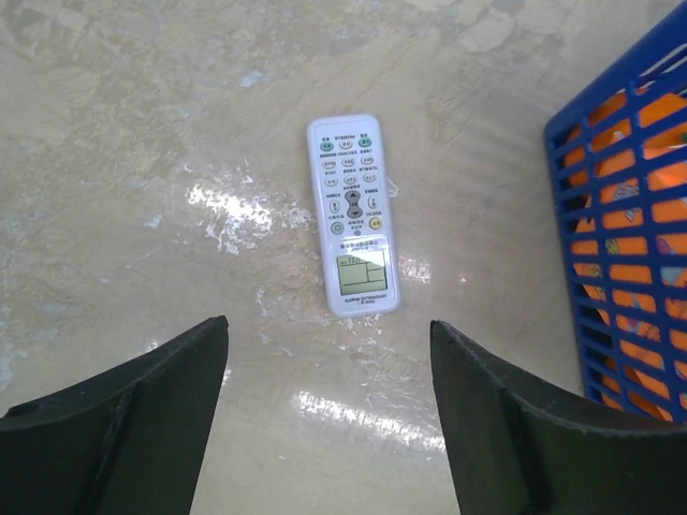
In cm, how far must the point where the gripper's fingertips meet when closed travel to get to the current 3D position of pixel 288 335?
14.8

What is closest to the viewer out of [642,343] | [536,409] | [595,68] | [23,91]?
[536,409]

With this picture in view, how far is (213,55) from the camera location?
0.934 ft

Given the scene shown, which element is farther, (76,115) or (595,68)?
(595,68)

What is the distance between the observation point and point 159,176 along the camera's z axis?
28.2 centimetres

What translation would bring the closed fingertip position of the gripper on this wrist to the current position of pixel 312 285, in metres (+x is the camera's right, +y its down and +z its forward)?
(-0.018, -0.007, 0.142)

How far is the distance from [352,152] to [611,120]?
0.481 ft

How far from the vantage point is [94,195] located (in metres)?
0.28

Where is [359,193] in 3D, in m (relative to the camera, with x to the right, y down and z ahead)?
(0.006, -0.043, 0.269)

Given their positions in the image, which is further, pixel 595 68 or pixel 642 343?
pixel 595 68

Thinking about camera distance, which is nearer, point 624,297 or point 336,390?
point 624,297

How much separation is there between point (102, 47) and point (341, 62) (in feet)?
0.53

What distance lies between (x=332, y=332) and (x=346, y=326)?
10mm

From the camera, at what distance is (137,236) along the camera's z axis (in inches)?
11.08

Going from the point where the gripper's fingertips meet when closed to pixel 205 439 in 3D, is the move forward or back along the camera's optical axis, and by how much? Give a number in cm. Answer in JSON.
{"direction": "back", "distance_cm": 2.2}

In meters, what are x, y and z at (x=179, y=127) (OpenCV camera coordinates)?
(-0.116, -0.091, 0.283)

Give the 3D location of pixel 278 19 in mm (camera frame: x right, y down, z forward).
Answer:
(-50, -167, 288)

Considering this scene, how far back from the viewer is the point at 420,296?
29.6 centimetres

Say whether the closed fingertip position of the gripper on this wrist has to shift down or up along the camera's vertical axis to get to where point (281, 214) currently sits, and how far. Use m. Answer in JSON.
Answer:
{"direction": "up", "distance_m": 0.057}

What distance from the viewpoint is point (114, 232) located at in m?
0.28

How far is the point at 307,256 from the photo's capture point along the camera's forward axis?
290 mm

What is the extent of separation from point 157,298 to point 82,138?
11.9 centimetres

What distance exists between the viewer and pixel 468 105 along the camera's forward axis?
298 mm

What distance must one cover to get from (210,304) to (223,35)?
185mm

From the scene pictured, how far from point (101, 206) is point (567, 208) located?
31.8 cm

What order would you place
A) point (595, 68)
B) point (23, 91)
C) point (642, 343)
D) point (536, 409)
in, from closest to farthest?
point (536, 409), point (642, 343), point (23, 91), point (595, 68)

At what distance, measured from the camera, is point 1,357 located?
27.5 cm
